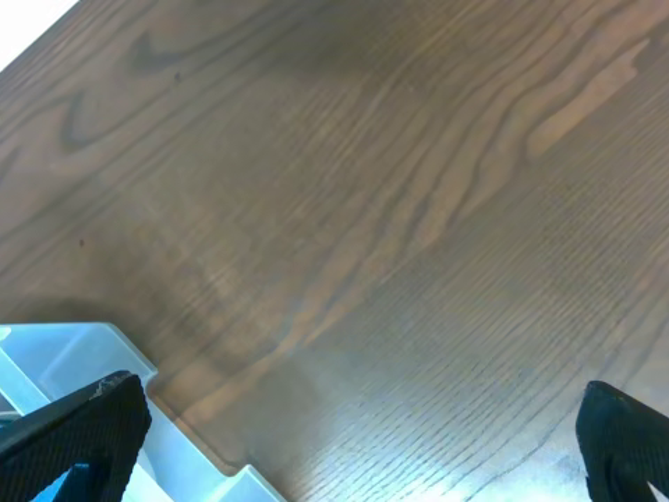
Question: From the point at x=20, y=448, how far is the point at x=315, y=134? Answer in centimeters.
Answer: 31

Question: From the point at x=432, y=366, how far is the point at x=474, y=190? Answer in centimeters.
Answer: 14

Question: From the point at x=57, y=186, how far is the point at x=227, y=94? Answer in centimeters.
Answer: 17

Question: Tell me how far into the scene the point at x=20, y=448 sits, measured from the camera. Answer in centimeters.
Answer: 7

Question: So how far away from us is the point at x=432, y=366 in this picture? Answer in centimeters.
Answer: 34

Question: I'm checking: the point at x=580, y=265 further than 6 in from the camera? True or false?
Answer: true

